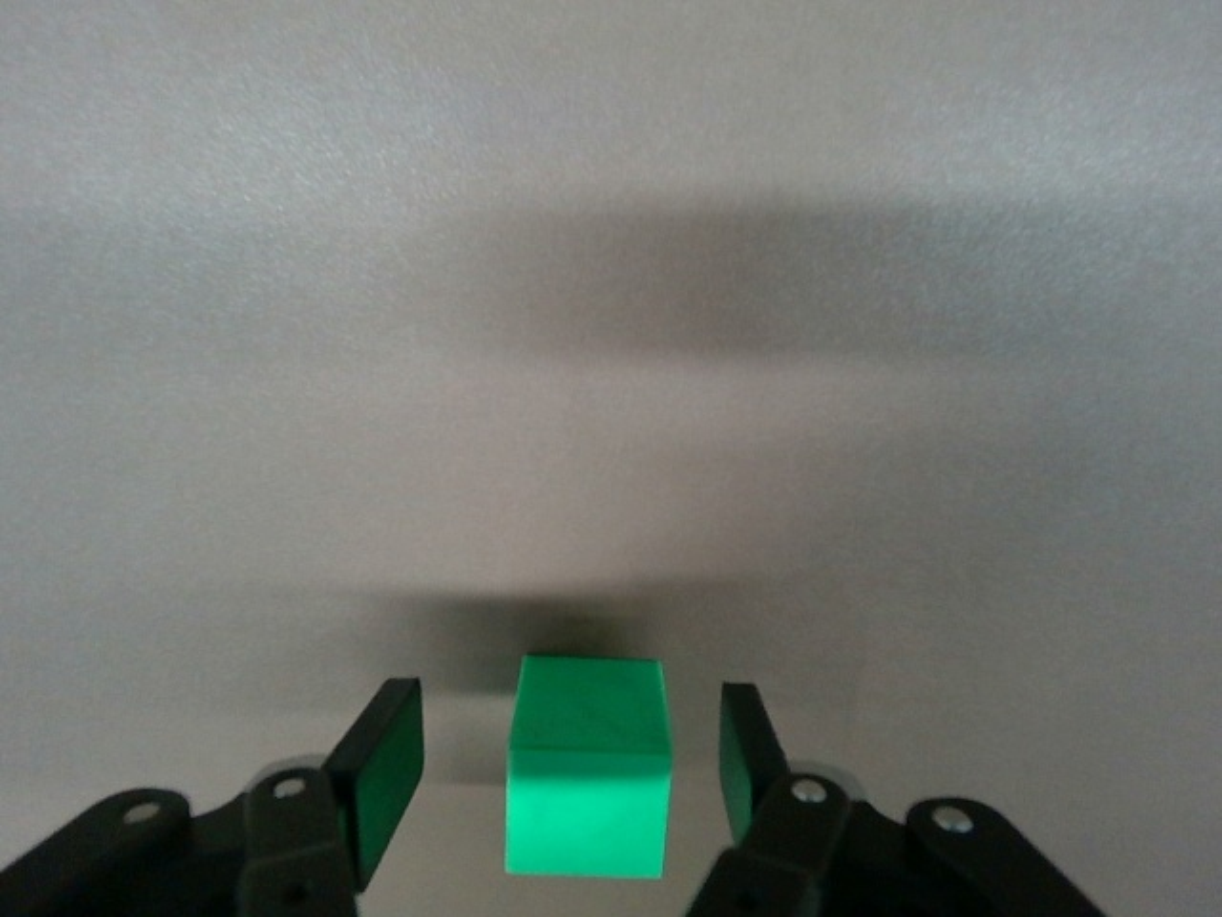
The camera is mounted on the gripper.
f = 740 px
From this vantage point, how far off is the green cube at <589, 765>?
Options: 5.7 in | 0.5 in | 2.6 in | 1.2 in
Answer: 5.7 in
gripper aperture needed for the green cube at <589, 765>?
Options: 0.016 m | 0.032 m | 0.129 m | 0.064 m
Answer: 0.032 m
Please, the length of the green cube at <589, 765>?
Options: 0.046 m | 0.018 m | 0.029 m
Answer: 0.046 m
